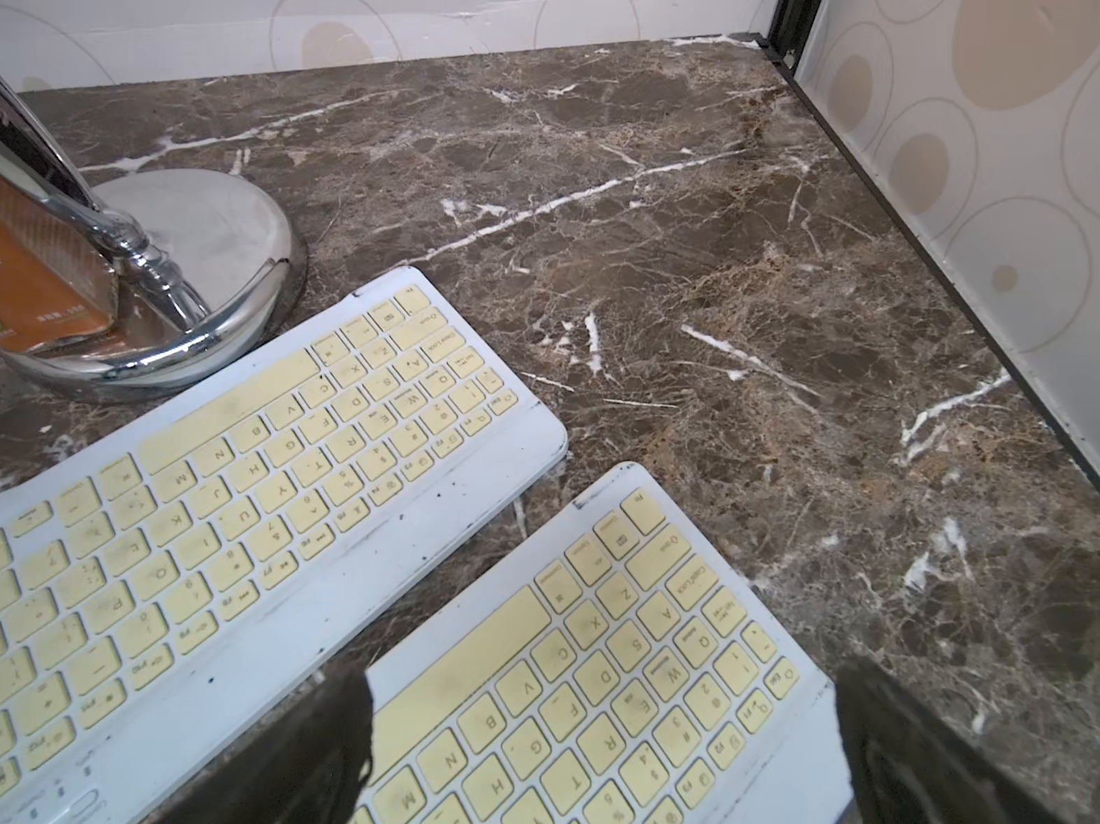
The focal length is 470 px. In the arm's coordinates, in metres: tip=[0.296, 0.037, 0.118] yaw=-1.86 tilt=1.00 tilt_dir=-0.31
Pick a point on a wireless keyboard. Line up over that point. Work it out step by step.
Wireless keyboard: at (153, 585)
Going straight down, the gripper lands at: (595, 701)
Error right in the image ≈ -0.181 m
Error up in the image ≈ 0.036 m
Image right, in the arm's axes = (cos(yaw), sin(yaw)) = (cos(-1.86), sin(-1.86)) = (-0.285, -0.958)
Image up, in the arm's axes = (-sin(yaw), cos(yaw)) = (0.958, -0.285)
Move = error right * image right + error up * image up = -0.181 * (-0.285, -0.958) + 0.036 * (0.958, -0.285) = (0.086, 0.163) m
New position = tip + move = (0.296, 0.037) + (0.086, 0.163) = (0.382, 0.200) m
Length of the move = sqrt(0.086^2 + 0.163^2) = 0.184 m
Already lined up (within 0.02 m)? 0.184 >= 0.02, so no
